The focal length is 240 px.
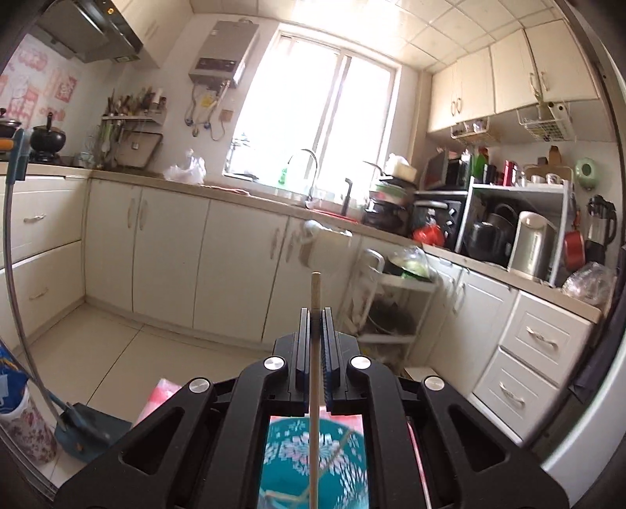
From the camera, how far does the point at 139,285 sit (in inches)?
40.02

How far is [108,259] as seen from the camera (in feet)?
3.10

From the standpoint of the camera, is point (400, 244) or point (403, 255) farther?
point (400, 244)

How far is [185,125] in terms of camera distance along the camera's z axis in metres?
1.34

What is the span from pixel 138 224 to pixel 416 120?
2.05 meters

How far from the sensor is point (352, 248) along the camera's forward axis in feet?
3.90

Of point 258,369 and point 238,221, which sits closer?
point 258,369

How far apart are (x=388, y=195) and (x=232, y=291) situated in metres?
1.07

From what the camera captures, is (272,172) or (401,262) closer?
(401,262)

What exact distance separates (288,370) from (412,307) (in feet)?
4.22

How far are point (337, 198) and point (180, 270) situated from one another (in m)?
1.18

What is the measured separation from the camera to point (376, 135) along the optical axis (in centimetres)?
172.6

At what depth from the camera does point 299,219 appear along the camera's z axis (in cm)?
110.5

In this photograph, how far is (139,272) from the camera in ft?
3.29

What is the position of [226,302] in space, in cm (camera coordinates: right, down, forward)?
(-42.2, 23.7, 113.0)

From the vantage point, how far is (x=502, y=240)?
37.37 inches

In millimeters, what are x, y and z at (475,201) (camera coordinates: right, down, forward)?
(948, -309, 1142)

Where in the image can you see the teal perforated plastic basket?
[287,473]
